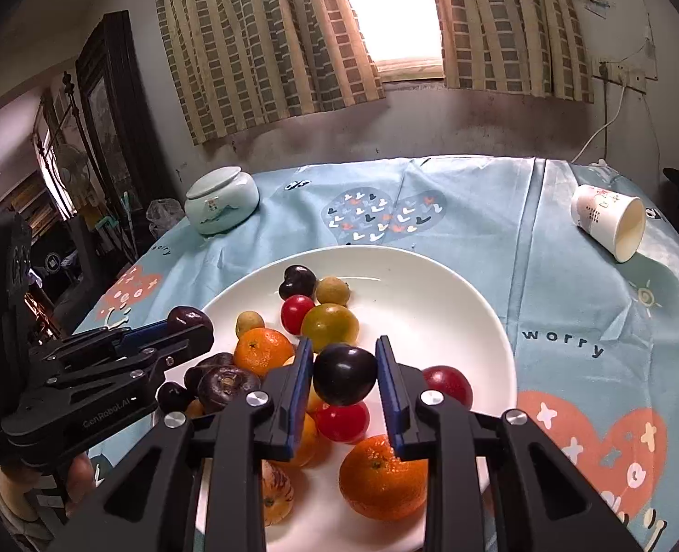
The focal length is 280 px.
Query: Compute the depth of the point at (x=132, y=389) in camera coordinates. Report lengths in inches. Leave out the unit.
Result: 3.4
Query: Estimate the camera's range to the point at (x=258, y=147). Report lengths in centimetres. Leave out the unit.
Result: 108.6
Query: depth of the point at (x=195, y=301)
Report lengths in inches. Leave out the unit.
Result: 12.1
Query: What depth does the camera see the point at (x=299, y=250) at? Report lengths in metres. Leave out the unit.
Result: 0.335
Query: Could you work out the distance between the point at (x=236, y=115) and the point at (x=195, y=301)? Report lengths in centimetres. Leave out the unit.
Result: 94.6
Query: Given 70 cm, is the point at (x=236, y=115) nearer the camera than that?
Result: No.
